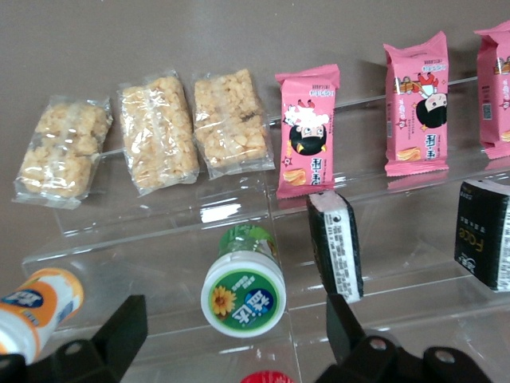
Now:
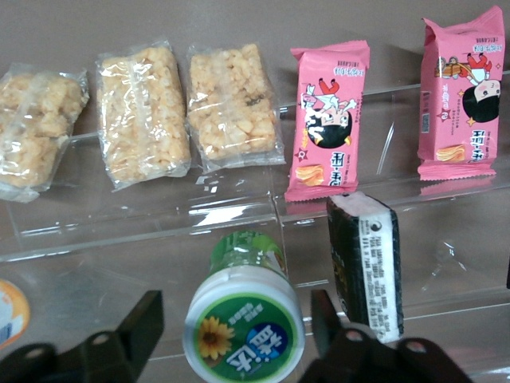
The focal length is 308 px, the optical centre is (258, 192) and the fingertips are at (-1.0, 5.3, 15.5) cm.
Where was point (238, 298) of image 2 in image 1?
[237, 272]
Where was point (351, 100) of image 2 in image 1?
[325, 116]
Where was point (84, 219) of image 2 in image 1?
[116, 220]
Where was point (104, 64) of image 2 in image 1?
[124, 93]
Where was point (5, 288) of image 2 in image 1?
[65, 275]
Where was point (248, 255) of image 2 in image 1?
[246, 243]
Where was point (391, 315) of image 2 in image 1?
[352, 283]
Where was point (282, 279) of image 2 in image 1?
[269, 259]
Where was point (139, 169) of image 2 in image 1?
[158, 178]
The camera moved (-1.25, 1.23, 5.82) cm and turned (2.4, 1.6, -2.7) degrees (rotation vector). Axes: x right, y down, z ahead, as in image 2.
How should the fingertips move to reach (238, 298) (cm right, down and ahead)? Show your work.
Same point in image 1: (237, 272)
Lens distortion: small
Without the rotation = (237, 272) rotated by (-2.4, -1.6, 2.7) degrees = (224, 285)
Parallax in x = 224 - 238 = -14 px
Pixels from centre = 224 - 258 = -34 px
Depth = (focal length · move right - pixels from centre · move ahead) / parallax = (308 · (-1.25) - (-34) · 5.82) / (-14) = (-385 - (-197.88)) / (-14) = -187.12 / (-14) = 13.4 cm
Right of the camera = (x - centre x) · depth / focal length = (238 - 258) · 13.4 / 308 = -0.9 cm
Down from the camera = (y - centre y) · depth / focal length = (298 - 192) · 13.4 / 308 = 4.6 cm
From the fingertips = (right, down, depth) - fingertips = (-0.9, 4.6, 13.4) - (-1.0, 5.3, 15.5) = (0.1, -0.7, -2.1) cm
Between the fingers? yes
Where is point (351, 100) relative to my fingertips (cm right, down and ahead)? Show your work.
Same point in image 1: (325, 116)
Lens distortion: small
Without the rotation = (325, 116) rotated by (-2.4, -1.6, 2.7) degrees = (319, 133)
Parallax in y = 133 - 100 = 33 px
Pixels from centre = 133 - 192 = -59 px
Depth = (focal length · move down - pixels from centre · move ahead) / parallax = (308 · 1.23 - (-59) · 5.82) / 33 = (378.84 - (-343.38)) / 33 = 722.22 / 33 = 21.9 cm
Right of the camera = (x - centre x) · depth / focal length = (351 - 258) · 21.9 / 308 = 6.6 cm
Down from the camera = (y - centre y) · depth / focal length = (100 - 192) · 21.9 / 308 = -6.5 cm
From the fingertips = (right, down, depth) - fingertips = (6.6, -6.5, 21.9) - (-1.0, 5.3, 15.5) = (7.6, -11.8, 6.4) cm
Between the fingers? no
